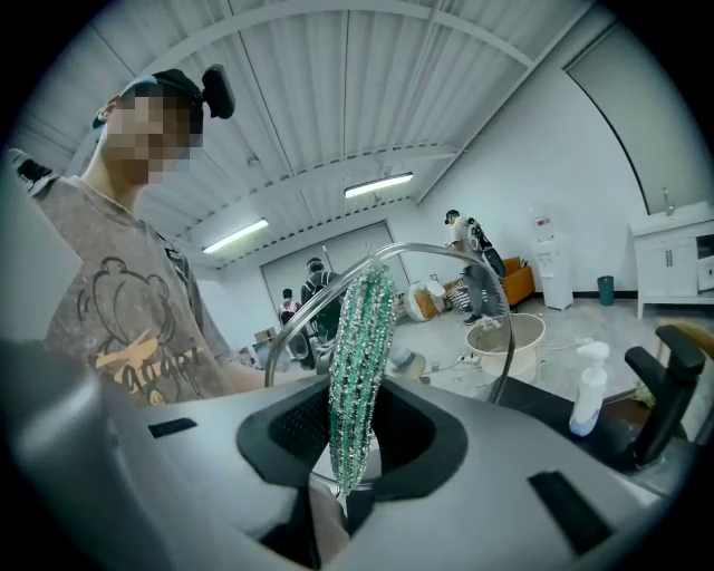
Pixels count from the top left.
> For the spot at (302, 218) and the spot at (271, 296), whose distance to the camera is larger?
spot at (271, 296)
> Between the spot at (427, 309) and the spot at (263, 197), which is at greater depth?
spot at (427, 309)
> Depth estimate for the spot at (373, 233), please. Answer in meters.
4.30
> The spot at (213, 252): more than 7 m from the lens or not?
No
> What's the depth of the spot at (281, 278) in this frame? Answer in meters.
4.15
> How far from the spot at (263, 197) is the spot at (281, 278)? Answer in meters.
2.36
